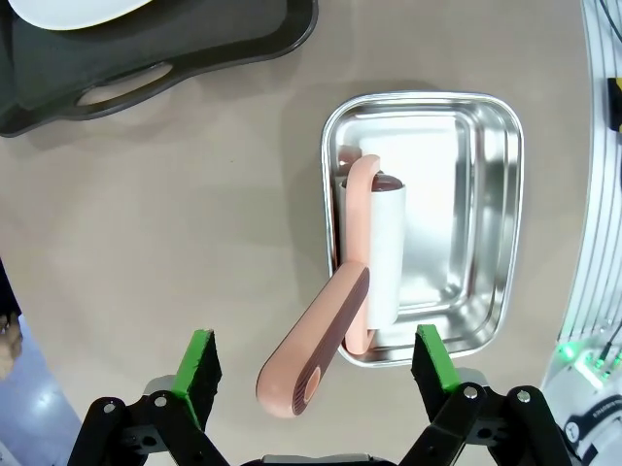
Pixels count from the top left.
The camera is separated from the cleaning roller at 389,244 by 0.22 meters.
The segment joining the cleaning roller at 389,244 and the steel pan at 491,193 has a length of 0.09 meters.
The depth of the point at 312,403 exceeds that of the steel pan at 491,193 by 0.10 meters.
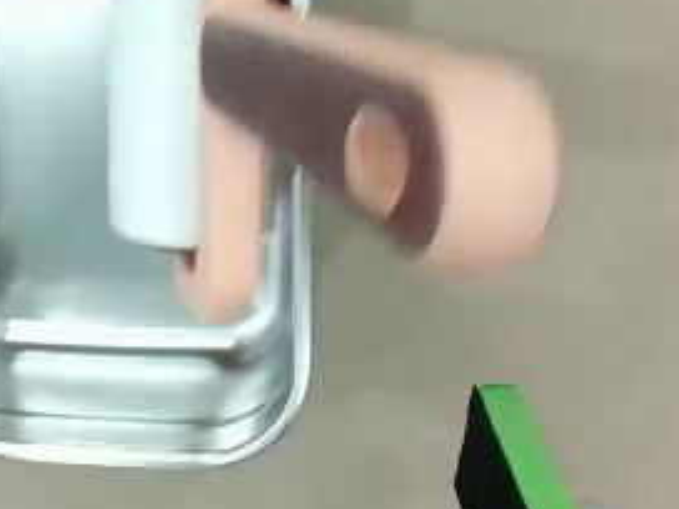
The camera is separated from the point at 225,81 by 0.17 meters.
The segment joining the point at 225,81 and the point at 151,123 has a length of 0.05 meters.
The depth of the point at 445,427 exceeds that of the point at 151,123 by 0.08 meters.
